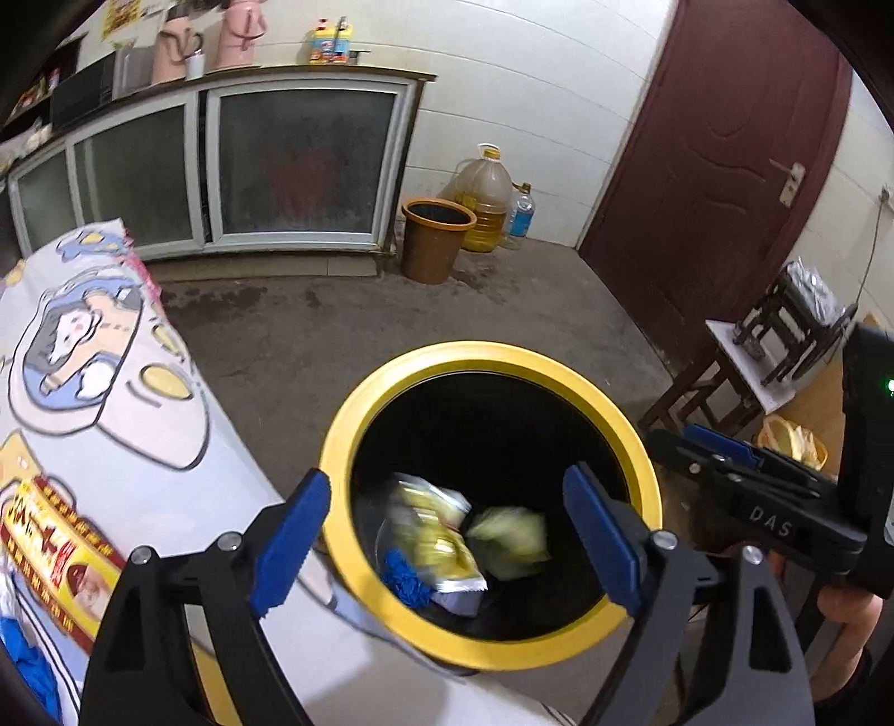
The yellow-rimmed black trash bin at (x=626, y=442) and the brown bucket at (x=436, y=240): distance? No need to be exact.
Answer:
About 100 cm.
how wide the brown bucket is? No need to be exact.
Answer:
Close to 21 cm.
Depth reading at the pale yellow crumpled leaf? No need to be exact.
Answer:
Its depth is about 33 cm.
